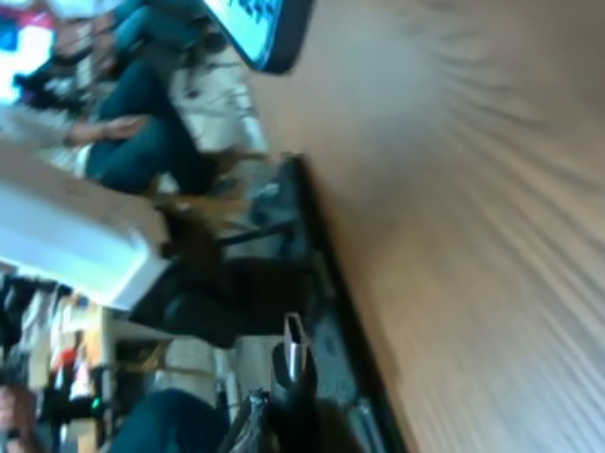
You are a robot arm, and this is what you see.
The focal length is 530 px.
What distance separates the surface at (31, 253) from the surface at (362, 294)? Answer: 0.234 m or so.
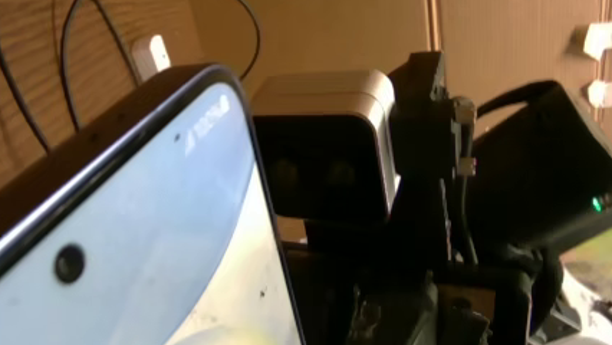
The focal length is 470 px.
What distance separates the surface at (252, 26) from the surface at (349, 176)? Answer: 0.805 m or so.
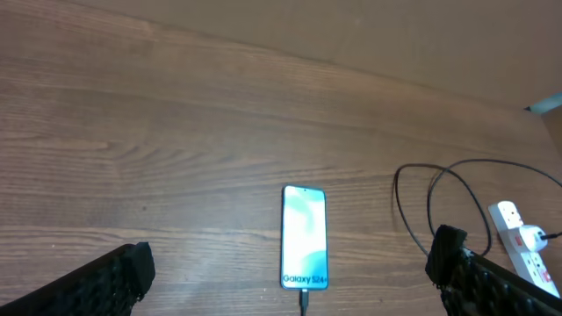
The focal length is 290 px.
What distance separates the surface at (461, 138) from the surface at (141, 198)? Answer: 0.714 m or so.
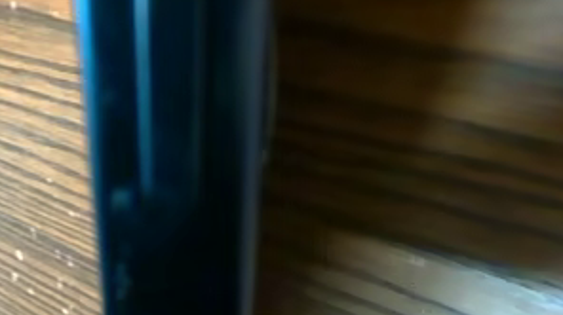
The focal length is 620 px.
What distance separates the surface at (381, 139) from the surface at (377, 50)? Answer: 0.014 m or so.
